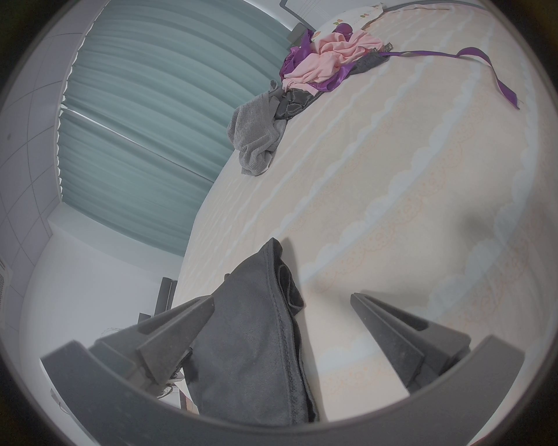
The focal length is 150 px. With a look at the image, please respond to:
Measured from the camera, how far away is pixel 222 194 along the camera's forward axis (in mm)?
655

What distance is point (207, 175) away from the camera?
154.7cm

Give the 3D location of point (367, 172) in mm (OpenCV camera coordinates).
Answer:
(82, -46, 123)

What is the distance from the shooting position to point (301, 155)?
0.228 m

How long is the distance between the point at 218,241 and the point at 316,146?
1.113ft

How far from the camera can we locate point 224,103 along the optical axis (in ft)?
3.606

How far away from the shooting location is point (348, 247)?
0.114 metres

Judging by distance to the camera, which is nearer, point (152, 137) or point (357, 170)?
point (357, 170)

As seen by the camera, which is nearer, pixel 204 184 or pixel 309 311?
pixel 309 311

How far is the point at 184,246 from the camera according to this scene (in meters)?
2.202

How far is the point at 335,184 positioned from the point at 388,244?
84 mm

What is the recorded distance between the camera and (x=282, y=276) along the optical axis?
147 millimetres

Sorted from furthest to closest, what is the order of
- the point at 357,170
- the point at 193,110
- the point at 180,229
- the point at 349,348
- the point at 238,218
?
the point at 180,229
the point at 193,110
the point at 238,218
the point at 357,170
the point at 349,348

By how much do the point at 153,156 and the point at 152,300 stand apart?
6.650 feet

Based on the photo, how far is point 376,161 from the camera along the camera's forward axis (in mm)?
118

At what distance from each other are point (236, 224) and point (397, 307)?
32.2 centimetres

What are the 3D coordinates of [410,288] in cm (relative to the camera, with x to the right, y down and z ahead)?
(7.9, 3.9, 6.8)

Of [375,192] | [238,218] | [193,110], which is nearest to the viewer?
[375,192]

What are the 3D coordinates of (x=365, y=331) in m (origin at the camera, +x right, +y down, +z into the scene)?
(0.057, 0.071, 0.077)

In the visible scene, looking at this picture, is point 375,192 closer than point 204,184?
Yes

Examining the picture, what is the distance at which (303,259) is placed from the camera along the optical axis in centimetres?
14.7

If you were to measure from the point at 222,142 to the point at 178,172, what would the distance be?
2.012 ft

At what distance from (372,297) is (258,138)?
36.2 cm
